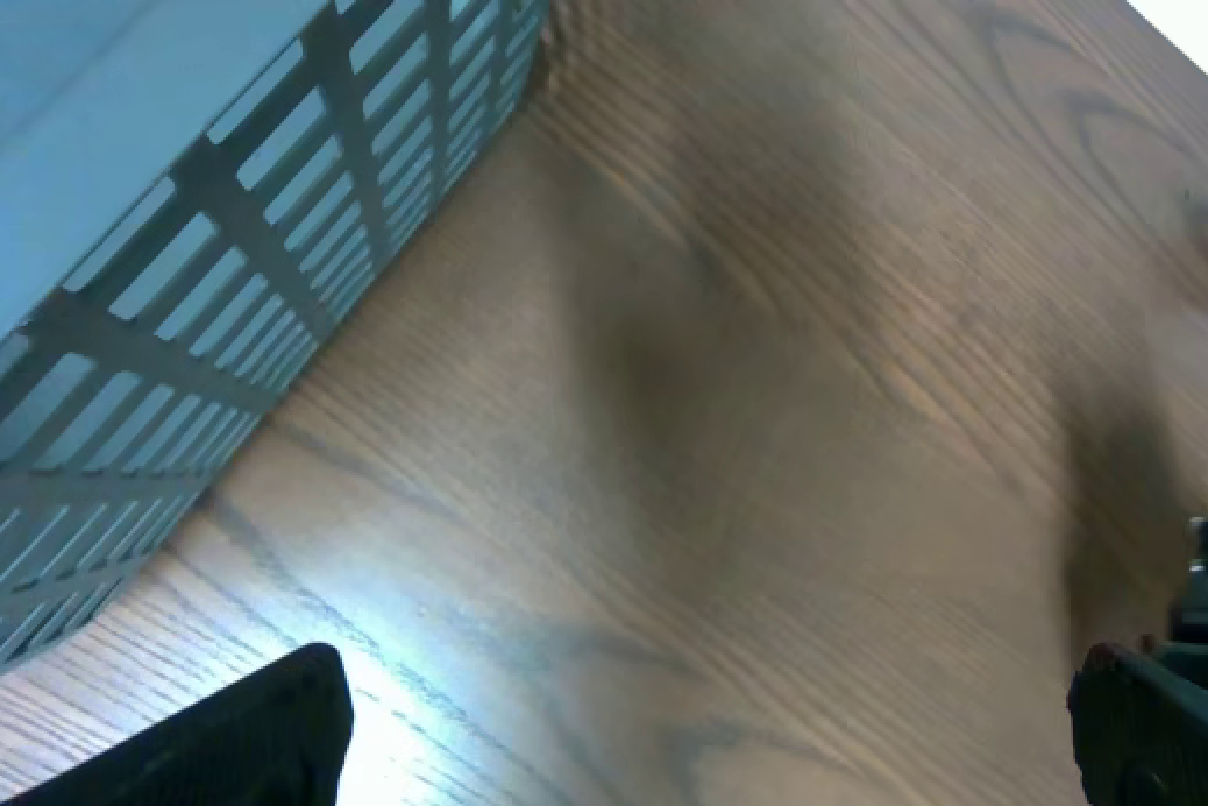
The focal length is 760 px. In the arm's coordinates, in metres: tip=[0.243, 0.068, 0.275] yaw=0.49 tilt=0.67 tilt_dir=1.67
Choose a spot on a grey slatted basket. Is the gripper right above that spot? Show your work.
Grey slatted basket: at (117, 397)
Going straight down, the gripper lands at: (529, 576)
Gap right in the image ≈ -0.114 m
Gap up in the image ≈ 0.050 m
Image right, in the arm's axes = (cos(yaw), sin(yaw)) = (cos(0.49), sin(0.49)) = (0.882, 0.471)
Image up, in the arm's axes = (-sin(yaw), cos(yaw)) = (-0.471, 0.882)
Move = gap right × image right + gap up × image up = -0.114 × (0.882, 0.471) + 0.050 × (-0.471, 0.882) = (-0.124, -0.010) m
Target = tip + move = (0.243, 0.068) + (-0.124, -0.010) = (0.119, 0.058) m
Distance to move = √((-0.124)² + (-0.010)²) = 0.124 m
Lined up (within 0.02 m)? 0.124 ≥ 0.02, so no
